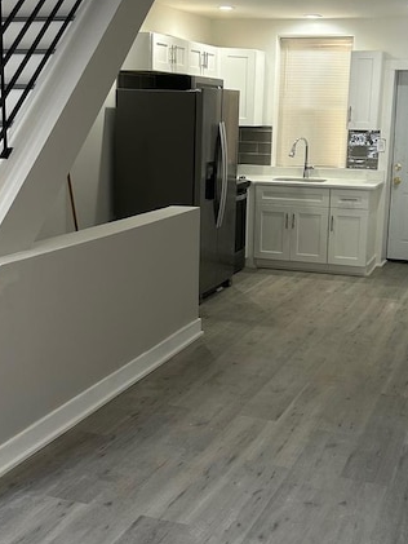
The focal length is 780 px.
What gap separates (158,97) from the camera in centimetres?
583

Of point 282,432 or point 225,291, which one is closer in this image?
point 282,432

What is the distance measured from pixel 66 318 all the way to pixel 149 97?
8.88 ft

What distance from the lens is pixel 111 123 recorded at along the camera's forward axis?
6010mm

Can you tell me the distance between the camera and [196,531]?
2.85 m

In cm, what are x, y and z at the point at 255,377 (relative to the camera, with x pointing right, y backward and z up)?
(29, -447, -60)

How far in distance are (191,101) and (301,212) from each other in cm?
203

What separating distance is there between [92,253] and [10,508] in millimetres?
1281

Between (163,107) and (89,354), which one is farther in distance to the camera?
(163,107)

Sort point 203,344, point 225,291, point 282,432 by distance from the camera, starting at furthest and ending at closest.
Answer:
point 225,291
point 203,344
point 282,432

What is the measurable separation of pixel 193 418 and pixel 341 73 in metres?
4.86

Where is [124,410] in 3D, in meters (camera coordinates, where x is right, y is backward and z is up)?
(-0.39, -3.94, -0.69)

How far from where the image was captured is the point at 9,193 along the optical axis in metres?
3.39

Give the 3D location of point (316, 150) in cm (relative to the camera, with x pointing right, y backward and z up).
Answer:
(114, -785, 123)

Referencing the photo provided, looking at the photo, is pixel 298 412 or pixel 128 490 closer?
pixel 128 490

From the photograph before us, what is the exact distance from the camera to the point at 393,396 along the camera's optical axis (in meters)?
4.24

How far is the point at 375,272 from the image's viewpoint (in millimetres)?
7549

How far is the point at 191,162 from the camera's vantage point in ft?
19.2

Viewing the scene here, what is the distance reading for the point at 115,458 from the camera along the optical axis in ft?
11.2

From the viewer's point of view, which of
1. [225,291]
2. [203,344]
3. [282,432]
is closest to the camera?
[282,432]

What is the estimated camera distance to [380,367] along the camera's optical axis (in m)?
4.71

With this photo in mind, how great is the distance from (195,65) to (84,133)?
10.2ft

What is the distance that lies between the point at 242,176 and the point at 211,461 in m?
4.81
